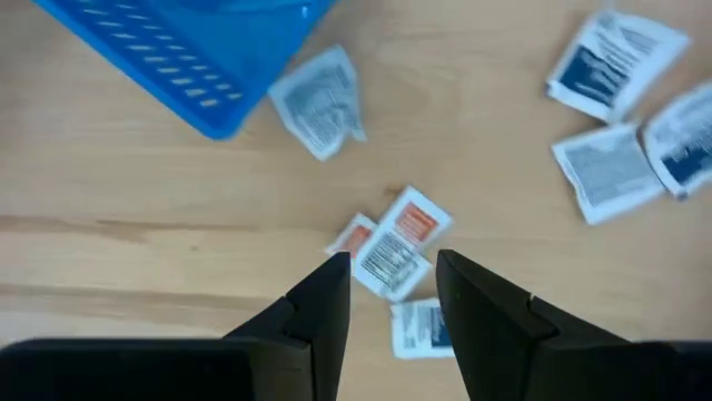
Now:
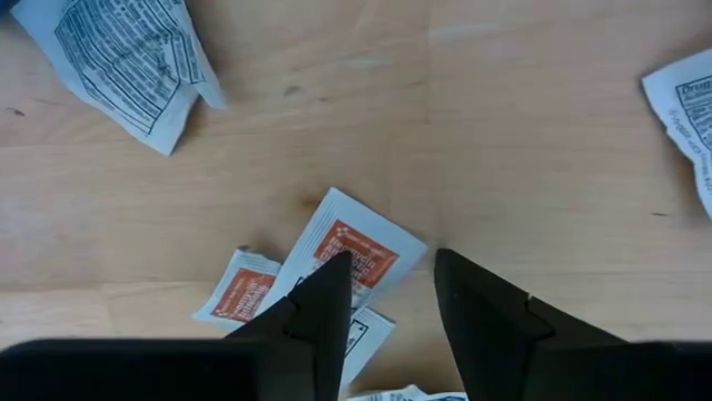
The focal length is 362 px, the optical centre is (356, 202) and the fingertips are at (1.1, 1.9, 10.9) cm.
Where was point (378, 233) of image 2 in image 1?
[430, 211]
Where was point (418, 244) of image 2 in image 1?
[448, 218]
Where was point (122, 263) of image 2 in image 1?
[284, 216]
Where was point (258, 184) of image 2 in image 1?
[369, 179]
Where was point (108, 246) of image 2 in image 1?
[279, 205]
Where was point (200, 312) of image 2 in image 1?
[329, 247]
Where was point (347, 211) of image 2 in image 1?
[416, 198]
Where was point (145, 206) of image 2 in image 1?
[306, 186]
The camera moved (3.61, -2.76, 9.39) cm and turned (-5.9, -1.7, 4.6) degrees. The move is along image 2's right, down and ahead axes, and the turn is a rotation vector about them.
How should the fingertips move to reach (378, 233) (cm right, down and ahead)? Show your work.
Same point in image 1: (430, 211)
Lens distortion: small
Without the rotation = (430, 211) rotated by (5.9, 1.7, -4.6) degrees = (441, 167)
Disparity in y = 167 - 233 = -66 px
Pixels from centre = 167 - 202 = -35 px
Depth = (focal length * move down - pixels from centre * move ahead) / disparity = (362 * (-2.76) - (-35) * 9.39) / (-66) = (-999.12 - (-328.65)) / (-66) = -670.47 / (-66) = 10.2 cm
Right of the camera = (x - centre x) * depth / focal length = (378 - 356) * 10.2 / 362 = 0.6 cm
Down from the camera = (y - centre y) * depth / focal length = (233 - 202) * 10.2 / 362 = 0.9 cm
Offset = (right, down, depth) - fingertips = (0.6, 0.9, 10.2) - (1.1, 1.9, 10.9) = (-0.5, -1.0, -0.7) cm
Between the fingers? maybe
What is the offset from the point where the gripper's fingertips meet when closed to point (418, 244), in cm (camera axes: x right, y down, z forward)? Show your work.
Same point in image 1: (448, 218)
Lens distortion: small
Without the rotation = (448, 218) rotated by (5.9, 1.7, -4.6) degrees = (459, 173)
Disparity in y = 173 - 244 = -71 px
Pixels from centre = 173 - 202 = -29 px
Depth = (focal length * move down - pixels from centre * move ahead) / disparity = (362 * (-2.76) - (-29) * 9.39) / (-71) = (-999.12 - (-272.31)) / (-71) = -726.81 / (-71) = 10.2 cm
Right of the camera = (x - centre x) * depth / focal length = (418 - 356) * 10.2 / 362 = 1.7 cm
Down from the camera = (y - centre y) * depth / focal length = (244 - 202) * 10.2 / 362 = 1.2 cm
Offset = (right, down, depth) - fingertips = (1.7, 1.2, 10.2) - (1.1, 1.9, 10.9) = (0.6, -0.7, -0.7) cm
Between the fingers? yes
